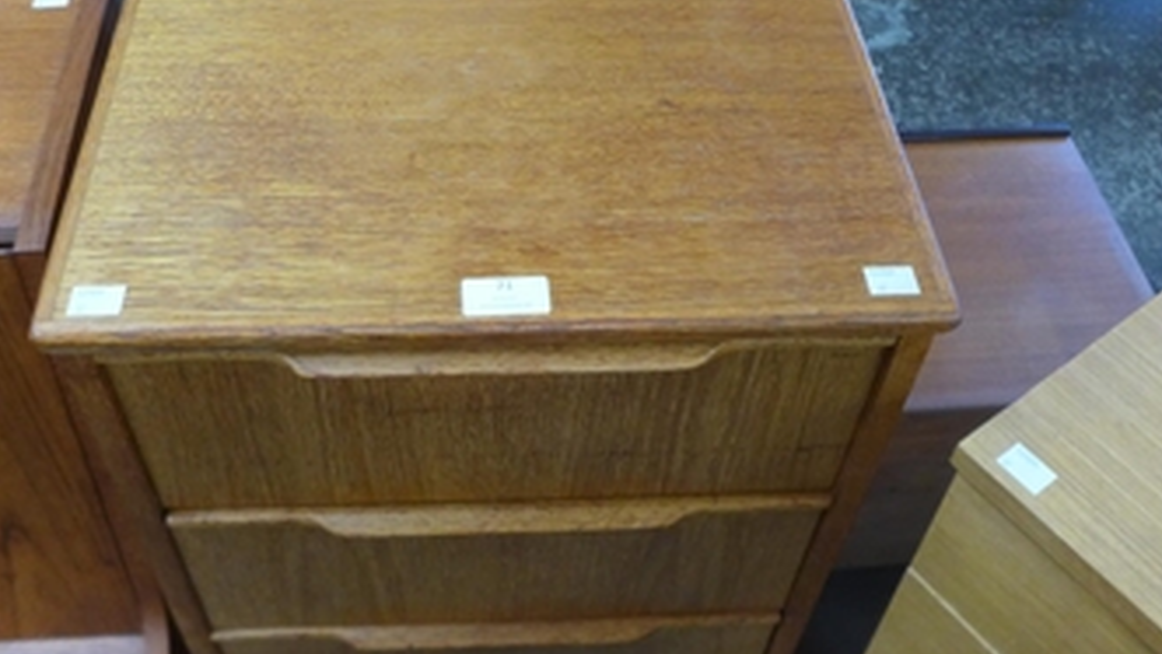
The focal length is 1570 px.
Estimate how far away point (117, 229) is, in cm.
94.5
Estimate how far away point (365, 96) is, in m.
1.034
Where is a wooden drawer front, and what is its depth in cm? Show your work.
Position in the image: (495, 421)
Endpoints: (138, 435), (859, 414)
Apparent size = sqrt((859 - 138)^2 + (435 - 414)^2) = 721 px
True size: about 46.5 cm
Distance from the camera = focal length * true size / apparent size = 1570 * 46.5 / 721 = 101.3 cm
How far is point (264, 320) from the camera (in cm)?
91.3
